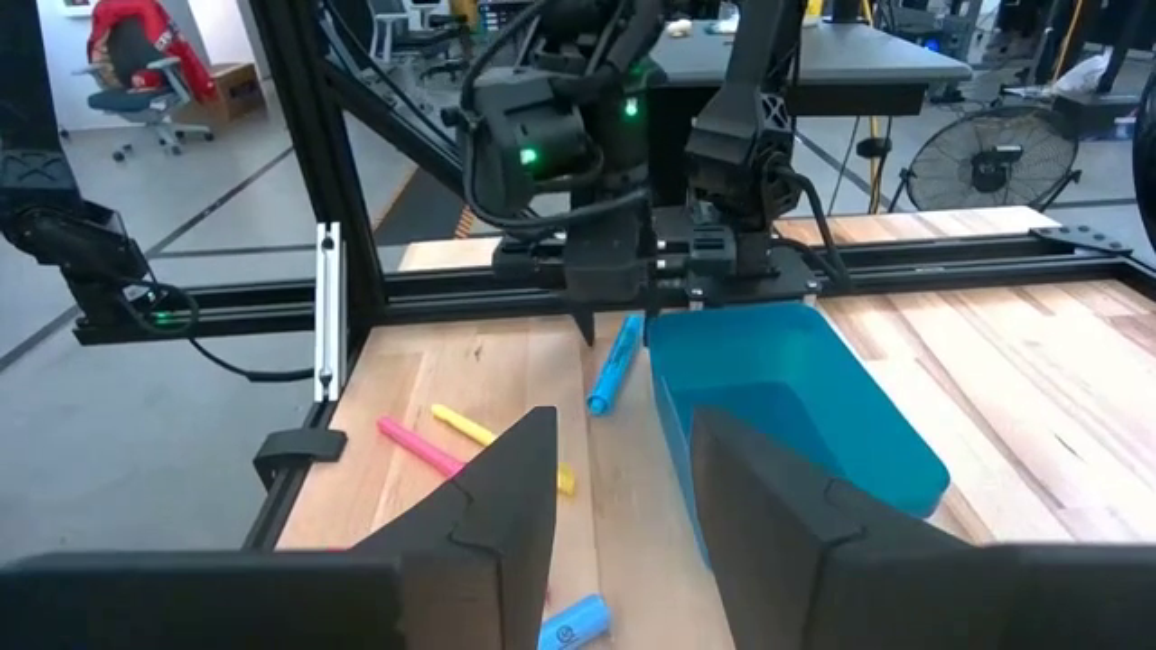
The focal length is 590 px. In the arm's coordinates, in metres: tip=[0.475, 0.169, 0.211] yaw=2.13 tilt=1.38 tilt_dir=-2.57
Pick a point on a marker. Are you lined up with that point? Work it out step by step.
Marker: at (615, 369)
Going straight down, the gripper lands: below the image
Gap right in the image ≈ 0.010 m
Gap up in the image ≈ 0.297 m
Image right, in the arm's axes = (cos(yaw), sin(yaw)) = (cos(2.13), sin(2.13)) = (-0.531, 0.848)
Image up, in the arm's axes = (-sin(yaw), cos(yaw)) = (-0.848, -0.531)
Move = gap right × image right + gap up × image up = 0.010 × (-0.531, 0.848) + 0.297 × (-0.848, -0.531) = (-0.257, -0.149) m
Goal = tip + move = (0.475, 0.169) + (-0.257, -0.149) = (0.218, 0.020) m
Distance to move = √((-0.257)² + (-0.149)²) = 0.297 m
Lined up (within 0.02 m)? 0.297 ≥ 0.02, so no
